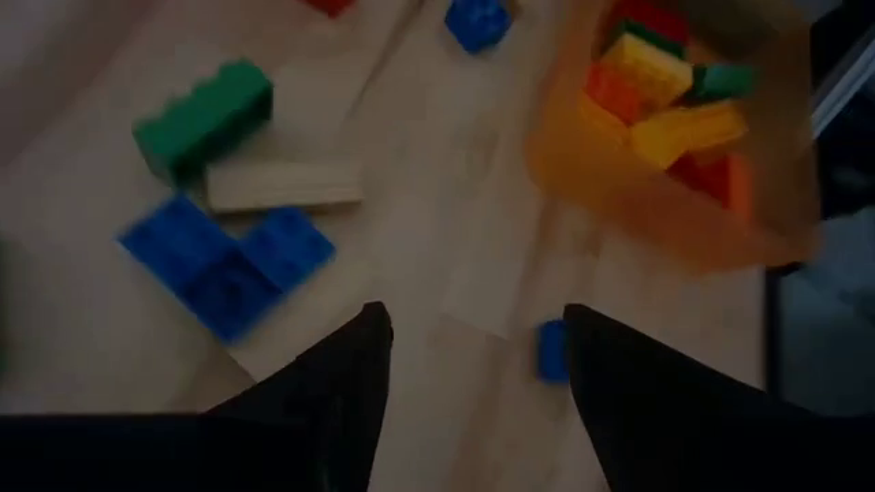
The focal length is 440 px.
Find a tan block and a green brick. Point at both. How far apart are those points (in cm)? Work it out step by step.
Tan block: pixel (280, 185), depth ≈ 21.7 cm
Green brick: pixel (203, 116), depth ≈ 19.7 cm
Offset in the image plane ≈ 4.0 cm
Depth offset = 21.7 - 19.7 = 2.0 cm
Distance = √(offset in the image plane² + depth offset²) = √(4.0² + 2.0²) = 4.5 cm
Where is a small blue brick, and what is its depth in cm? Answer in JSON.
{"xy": [550, 350], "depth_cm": 24.5}
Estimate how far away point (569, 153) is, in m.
0.266
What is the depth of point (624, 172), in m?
0.260
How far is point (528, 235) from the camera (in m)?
0.278
